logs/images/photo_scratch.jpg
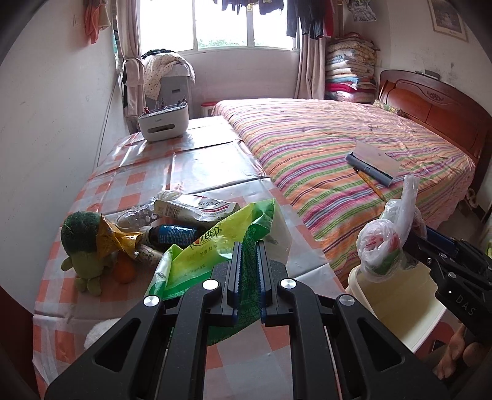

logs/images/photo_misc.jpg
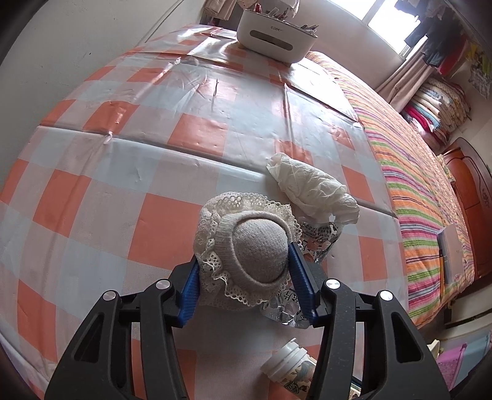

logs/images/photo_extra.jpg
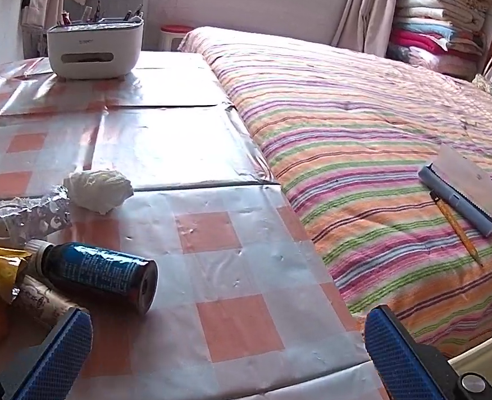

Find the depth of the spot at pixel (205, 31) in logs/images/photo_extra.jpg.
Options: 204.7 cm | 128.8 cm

128.8 cm

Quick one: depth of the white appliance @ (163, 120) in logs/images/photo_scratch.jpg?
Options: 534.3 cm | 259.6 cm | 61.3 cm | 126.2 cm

61.3 cm

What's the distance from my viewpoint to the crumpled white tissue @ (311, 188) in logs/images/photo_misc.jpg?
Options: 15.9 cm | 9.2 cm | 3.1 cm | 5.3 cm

15.9 cm

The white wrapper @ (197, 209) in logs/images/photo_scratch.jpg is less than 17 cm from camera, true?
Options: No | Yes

No

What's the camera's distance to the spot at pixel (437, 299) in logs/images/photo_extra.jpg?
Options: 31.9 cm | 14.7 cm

31.9 cm

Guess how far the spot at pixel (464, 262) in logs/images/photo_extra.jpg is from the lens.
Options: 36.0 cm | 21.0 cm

36.0 cm

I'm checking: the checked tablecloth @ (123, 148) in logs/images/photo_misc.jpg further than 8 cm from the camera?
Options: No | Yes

Yes

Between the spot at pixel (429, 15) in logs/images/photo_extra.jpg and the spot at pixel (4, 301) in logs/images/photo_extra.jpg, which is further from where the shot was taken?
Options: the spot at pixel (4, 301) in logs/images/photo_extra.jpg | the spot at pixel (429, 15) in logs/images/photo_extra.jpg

the spot at pixel (429, 15) in logs/images/photo_extra.jpg

